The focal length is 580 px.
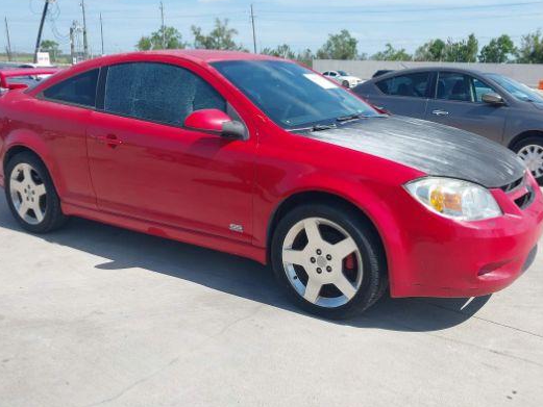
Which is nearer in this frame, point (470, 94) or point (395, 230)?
point (395, 230)

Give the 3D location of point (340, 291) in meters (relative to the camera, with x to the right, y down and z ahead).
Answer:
(0.42, 0.53, 3.50)

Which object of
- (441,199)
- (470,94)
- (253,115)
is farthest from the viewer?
(470,94)

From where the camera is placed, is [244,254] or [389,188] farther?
[244,254]

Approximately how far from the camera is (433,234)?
312cm

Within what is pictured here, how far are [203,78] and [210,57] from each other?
33 cm

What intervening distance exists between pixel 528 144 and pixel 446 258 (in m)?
4.79

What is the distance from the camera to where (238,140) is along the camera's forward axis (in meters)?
3.74

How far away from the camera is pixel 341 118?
417cm

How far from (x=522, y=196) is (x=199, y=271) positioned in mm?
2282

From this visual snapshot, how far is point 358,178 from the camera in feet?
10.8

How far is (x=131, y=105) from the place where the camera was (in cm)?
434

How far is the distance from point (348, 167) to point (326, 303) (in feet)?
2.77

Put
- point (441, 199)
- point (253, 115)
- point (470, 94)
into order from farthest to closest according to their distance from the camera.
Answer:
point (470, 94), point (253, 115), point (441, 199)

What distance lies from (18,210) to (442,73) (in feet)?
18.8

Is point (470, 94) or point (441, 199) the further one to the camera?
point (470, 94)

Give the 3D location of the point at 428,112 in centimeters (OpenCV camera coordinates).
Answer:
(215, -124, 792)

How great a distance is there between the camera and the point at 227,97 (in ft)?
12.6

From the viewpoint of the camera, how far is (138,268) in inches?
172

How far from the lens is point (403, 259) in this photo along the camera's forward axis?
3209 millimetres

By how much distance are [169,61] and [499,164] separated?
7.85 ft

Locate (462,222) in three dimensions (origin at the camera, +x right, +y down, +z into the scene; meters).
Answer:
(1.03, 0.10, 3.11)

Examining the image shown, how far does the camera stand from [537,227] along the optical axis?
346 centimetres
